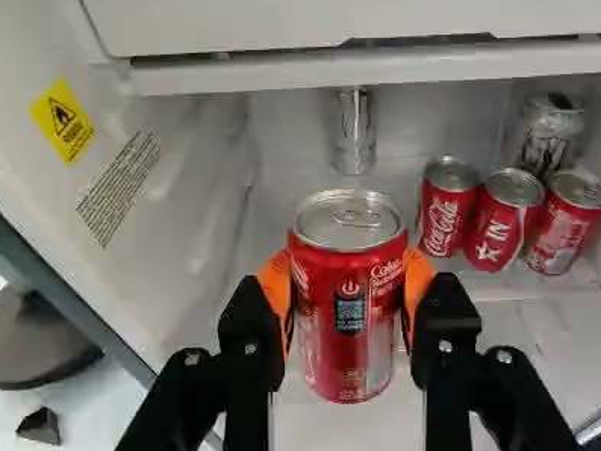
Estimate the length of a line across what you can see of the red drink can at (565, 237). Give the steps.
Real span ≈ 10.5 cm
Edge pixels: (554, 275), (585, 177)
Span in the image = sqrt((585 - 554)^2 + (275 - 177)^2) = 103 px
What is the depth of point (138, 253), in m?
0.23
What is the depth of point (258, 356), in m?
0.12
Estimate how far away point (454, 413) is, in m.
0.10
